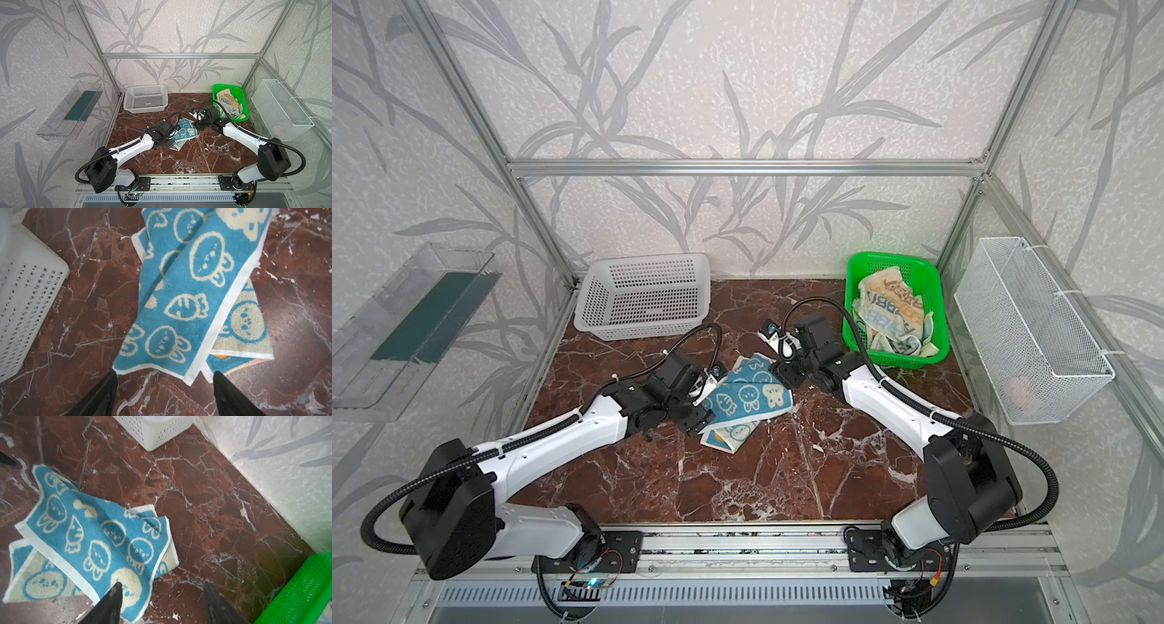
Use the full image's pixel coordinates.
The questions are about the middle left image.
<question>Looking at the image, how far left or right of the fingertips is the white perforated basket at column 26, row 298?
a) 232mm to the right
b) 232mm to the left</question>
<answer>b) 232mm to the left</answer>
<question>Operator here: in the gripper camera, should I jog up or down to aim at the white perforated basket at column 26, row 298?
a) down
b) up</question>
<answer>b) up</answer>
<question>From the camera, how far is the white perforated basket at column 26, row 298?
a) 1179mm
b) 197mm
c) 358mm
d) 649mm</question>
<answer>b) 197mm</answer>
